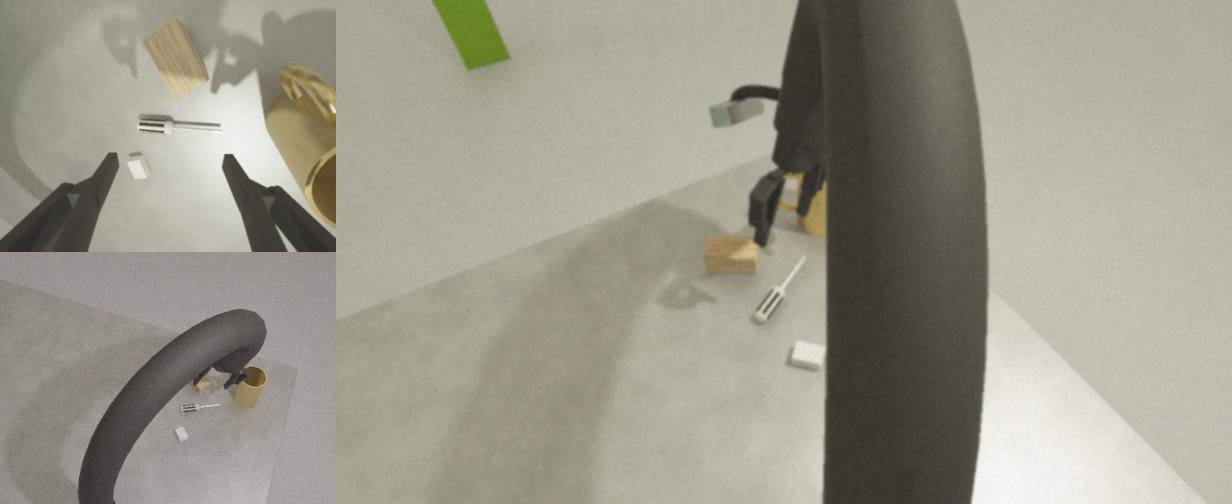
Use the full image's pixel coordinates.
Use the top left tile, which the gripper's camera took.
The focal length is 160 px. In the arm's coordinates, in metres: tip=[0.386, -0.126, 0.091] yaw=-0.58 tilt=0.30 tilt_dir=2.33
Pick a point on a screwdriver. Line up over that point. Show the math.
Screwdriver: at (167, 127)
Going straight down, the gripper lands at: (192, 118)
Gap right in the picture: about -0.029 m
Gap up in the picture: about -0.009 m
Picture right, in the arm's axes = (cos(yaw), sin(yaw)) = (cos(-0.58), sin(-0.58)) = (0.836, -0.548)
Picture up, in the arm's axes = (-sin(yaw), cos(yaw)) = (0.548, 0.836)
Move = gap right * picture right + gap up * picture up = -0.029 * (0.836, -0.548) + (-0.009) * (0.548, 0.836) = (-0.029, 0.008) m
Goal = tip + move = (0.386, -0.126) + (-0.029, 0.008) = (0.357, -0.118) m
Distance to move = sqrt((-0.029)^2 + 0.008^2) = 0.030 m
Lined up before moving (within 0.02 m)? 0.030 >= 0.02, so no
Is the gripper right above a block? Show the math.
Block: at (176, 58)
Going straight down, the gripper lands at: (192, 118)
Gap right in the picture: about -0.015 m
Gap up in the picture: about 0.076 m
Picture right, in the arm's axes = (cos(yaw), sin(yaw)) = (cos(-0.58), sin(-0.58)) = (0.836, -0.548)
Picture up, in the arm's axes = (-sin(yaw), cos(yaw)) = (0.548, 0.836)
Move = gap right * picture right + gap up * picture up = -0.015 * (0.836, -0.548) + 0.076 * (0.548, 0.836) = (0.029, 0.072) m
Goal = tip + move = (0.386, -0.126) + (0.029, 0.072) = (0.415, -0.054) m
Distance to move = sqrt(0.029^2 + 0.072^2) = 0.078 m
Lined up (within 0.02 m)? 0.078 >= 0.02, so no
